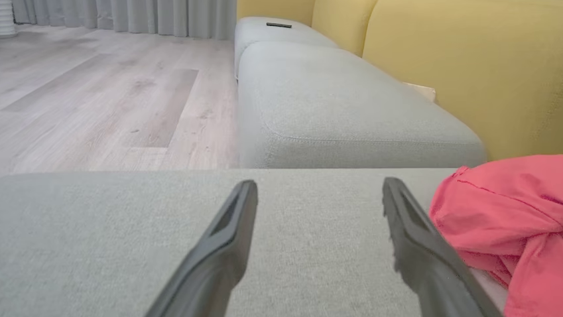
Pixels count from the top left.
### Say the depth of the garment located at (556,239). (Unit: inches) A rough figure will do. Answer in JSON.
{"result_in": 8}

### Judging by depth only, is the point at (307,173) nearer to the viewer than the point at (131,126)? Answer in JSON.
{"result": true}

### Which is further into the scene, the point at (313,114) or the point at (105,95)? Answer in JSON.
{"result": "point at (105,95)"}

### Which has the larger distance to the camera, the point at (426,89) or the point at (65,193)? Answer in JSON.
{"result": "point at (426,89)"}

### Find the depth of the point at (253,83). (Unit: inches) A rough figure will do. Answer in JSON.
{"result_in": 38}

